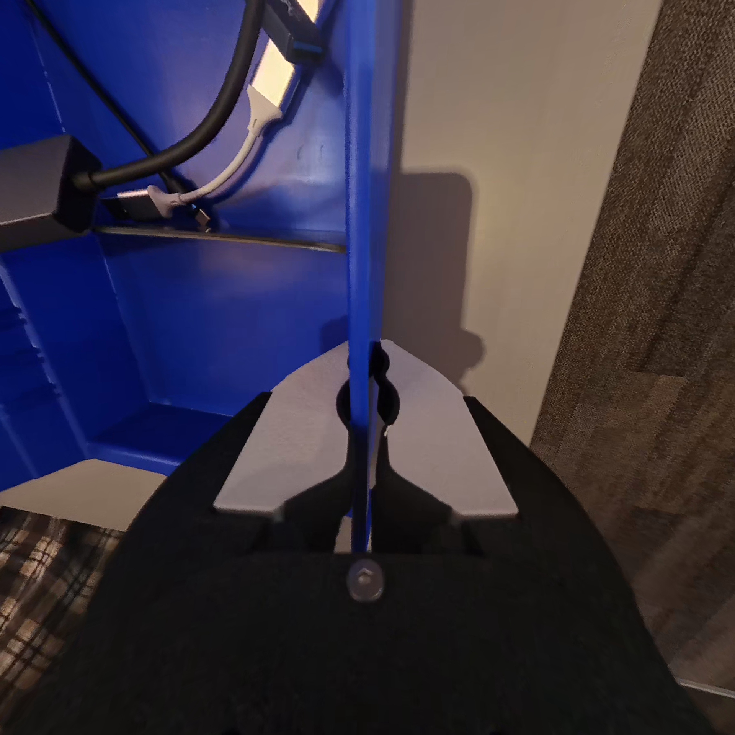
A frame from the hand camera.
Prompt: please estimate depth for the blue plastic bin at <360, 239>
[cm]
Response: 7.4

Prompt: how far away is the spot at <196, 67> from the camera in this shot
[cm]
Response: 14.6

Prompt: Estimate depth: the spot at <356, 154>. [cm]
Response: 6.5

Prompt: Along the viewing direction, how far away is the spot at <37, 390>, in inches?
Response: 7.0

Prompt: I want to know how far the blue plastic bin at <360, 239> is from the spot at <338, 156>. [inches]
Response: 4.1

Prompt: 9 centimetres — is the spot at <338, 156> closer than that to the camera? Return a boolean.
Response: false

